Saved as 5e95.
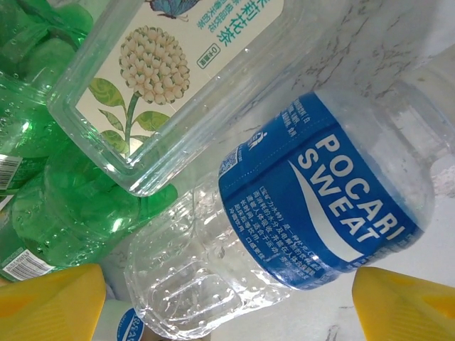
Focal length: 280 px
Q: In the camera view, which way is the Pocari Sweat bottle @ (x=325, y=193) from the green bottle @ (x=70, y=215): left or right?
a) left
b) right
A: b) right
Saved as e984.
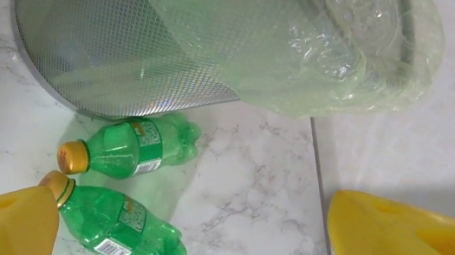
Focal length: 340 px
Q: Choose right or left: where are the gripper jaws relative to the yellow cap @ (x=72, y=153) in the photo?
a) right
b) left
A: a) right
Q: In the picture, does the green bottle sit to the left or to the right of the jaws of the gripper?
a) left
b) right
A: a) left
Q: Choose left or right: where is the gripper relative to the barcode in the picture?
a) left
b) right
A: b) right
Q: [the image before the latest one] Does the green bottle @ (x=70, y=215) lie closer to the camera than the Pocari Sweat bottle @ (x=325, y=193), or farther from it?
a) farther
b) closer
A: a) farther
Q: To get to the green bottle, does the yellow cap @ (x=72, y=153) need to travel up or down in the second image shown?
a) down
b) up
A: a) down
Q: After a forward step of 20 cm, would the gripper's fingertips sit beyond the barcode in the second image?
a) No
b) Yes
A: b) Yes
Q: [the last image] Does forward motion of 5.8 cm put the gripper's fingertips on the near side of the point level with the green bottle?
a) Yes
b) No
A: a) Yes
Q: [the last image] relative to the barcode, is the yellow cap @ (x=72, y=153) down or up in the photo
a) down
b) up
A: b) up
